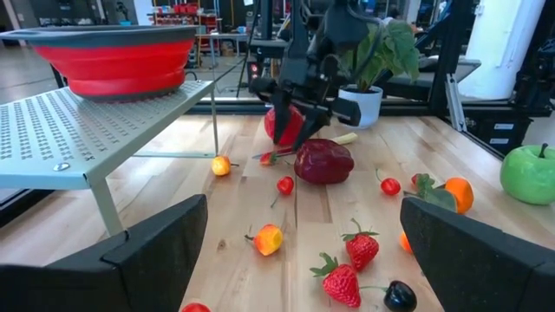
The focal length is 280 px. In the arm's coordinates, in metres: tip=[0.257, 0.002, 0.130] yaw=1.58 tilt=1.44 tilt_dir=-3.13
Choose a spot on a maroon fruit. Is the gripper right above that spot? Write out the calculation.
Maroon fruit: at (323, 161)
Where the gripper would land: below the image
Offset right in the image ≈ 0.052 m
Offset up in the image ≈ 0.280 m
Image right, in the arm's axes = (cos(yaw), sin(yaw)) = (cos(1.58), sin(1.58)) = (-0.009, 1.000)
Image up, in the arm's axes = (-sin(yaw), cos(yaw)) = (-1.000, -0.009)
Move = offset right × image right + offset up × image up = 0.052 × (-0.009, 1.000) + 0.280 × (-1.000, -0.009) = (-0.280, 0.049) m
Goal = tip + move = (0.257, 0.002) + (-0.280, 0.049) = (-0.023, 0.051) m
Distance to move = √((-0.280)² + 0.049²) = 0.284 m
Lined up (within 0.02 m)? 0.284 ≥ 0.02, so no
